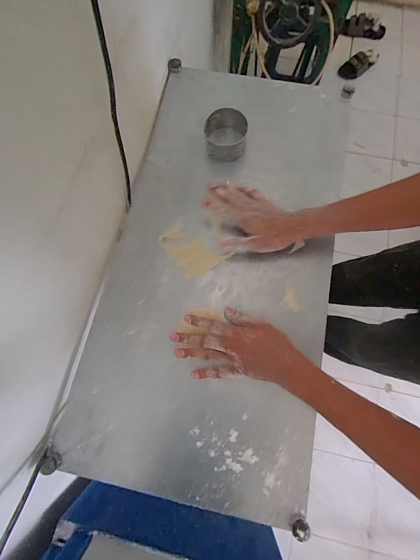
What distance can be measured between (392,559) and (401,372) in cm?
95.2

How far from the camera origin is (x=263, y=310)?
1.418ft

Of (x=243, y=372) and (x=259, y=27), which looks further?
(x=259, y=27)

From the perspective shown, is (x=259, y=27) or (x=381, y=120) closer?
(x=259, y=27)

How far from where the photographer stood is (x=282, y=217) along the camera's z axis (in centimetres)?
42.6

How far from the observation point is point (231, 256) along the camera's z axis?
0.460 meters

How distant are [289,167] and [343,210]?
0.575 ft

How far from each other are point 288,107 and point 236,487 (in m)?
0.692

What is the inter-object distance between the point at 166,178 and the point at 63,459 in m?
0.512

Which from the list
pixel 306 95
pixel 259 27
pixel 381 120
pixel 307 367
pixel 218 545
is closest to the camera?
pixel 307 367

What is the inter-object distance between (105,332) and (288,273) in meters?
0.329

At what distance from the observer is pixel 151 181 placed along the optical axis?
20.21 inches

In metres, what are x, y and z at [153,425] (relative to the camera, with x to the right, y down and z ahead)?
(-0.088, 0.225, 0.388)

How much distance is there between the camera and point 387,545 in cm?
96.5

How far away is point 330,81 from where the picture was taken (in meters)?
1.445

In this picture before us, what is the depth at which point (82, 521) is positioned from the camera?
0.431 meters

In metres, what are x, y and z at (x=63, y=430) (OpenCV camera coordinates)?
(-0.223, 0.230, 0.382)

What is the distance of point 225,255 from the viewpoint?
46.0 cm

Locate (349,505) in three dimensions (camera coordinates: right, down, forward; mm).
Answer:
(552, 889, 989)

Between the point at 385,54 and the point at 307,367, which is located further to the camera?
the point at 385,54

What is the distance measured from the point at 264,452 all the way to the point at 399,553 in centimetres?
117.4

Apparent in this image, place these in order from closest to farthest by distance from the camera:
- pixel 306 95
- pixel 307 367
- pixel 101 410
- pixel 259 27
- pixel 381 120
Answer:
1. pixel 307 367
2. pixel 101 410
3. pixel 306 95
4. pixel 259 27
5. pixel 381 120

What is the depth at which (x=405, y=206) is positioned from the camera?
0.359 m
